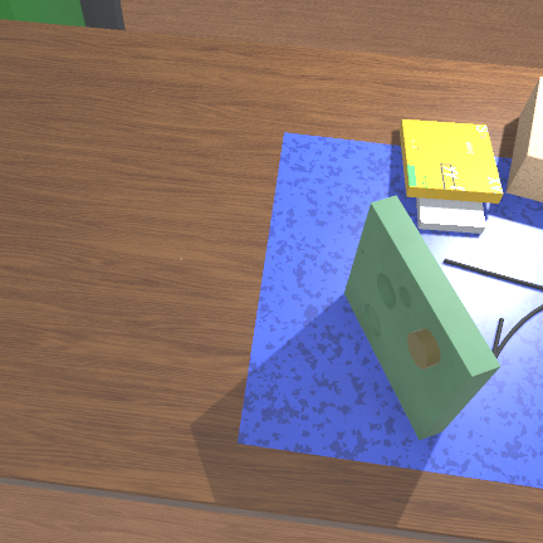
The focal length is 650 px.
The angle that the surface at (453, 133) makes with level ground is 8 degrees.
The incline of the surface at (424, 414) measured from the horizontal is 90 degrees.
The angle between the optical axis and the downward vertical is 32 degrees.
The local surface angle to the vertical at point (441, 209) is 90 degrees.
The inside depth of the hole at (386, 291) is 0.010 m.
